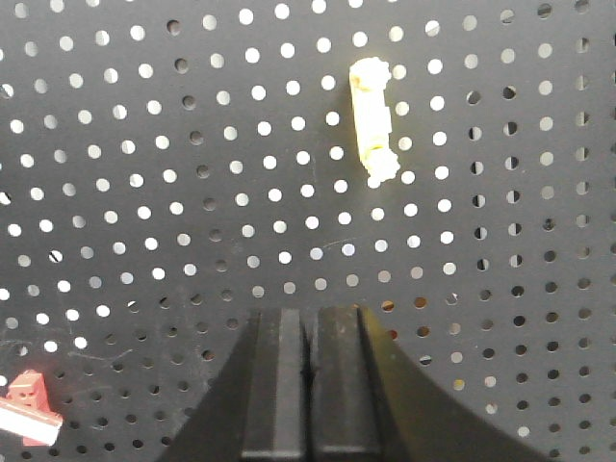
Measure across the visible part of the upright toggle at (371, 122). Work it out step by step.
Physical size ≈ 1.5 cm
Edges: (354, 124), (390, 121)
Apparent size = √((390 − 354)² + (124 − 121)²) = 36 px
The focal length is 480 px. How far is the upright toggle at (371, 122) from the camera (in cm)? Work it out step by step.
Distance = focal length × physical size / apparent size = 480 × 1.5 / 36 = 20.0 cm
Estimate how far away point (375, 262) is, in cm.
23.4
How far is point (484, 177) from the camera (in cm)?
22.4
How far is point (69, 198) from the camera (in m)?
0.228
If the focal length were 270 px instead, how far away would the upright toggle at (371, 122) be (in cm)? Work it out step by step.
Distance = focal length × physical size / apparent size = 270 × 1.5 / 36 = 11.2 cm
